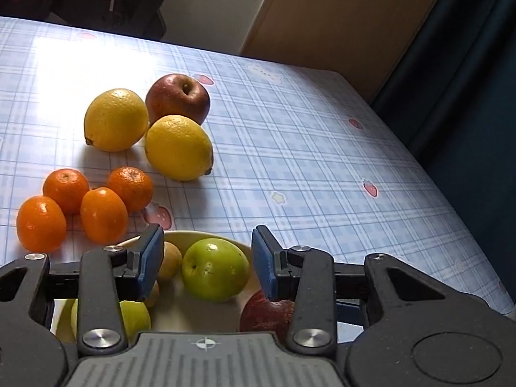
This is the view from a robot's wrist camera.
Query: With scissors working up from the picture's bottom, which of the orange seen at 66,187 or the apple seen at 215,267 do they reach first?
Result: The apple
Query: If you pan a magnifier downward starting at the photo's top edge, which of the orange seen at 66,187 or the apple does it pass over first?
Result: The orange
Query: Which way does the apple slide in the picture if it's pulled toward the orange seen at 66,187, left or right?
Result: Left
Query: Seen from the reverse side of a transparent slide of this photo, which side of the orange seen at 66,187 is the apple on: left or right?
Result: Left
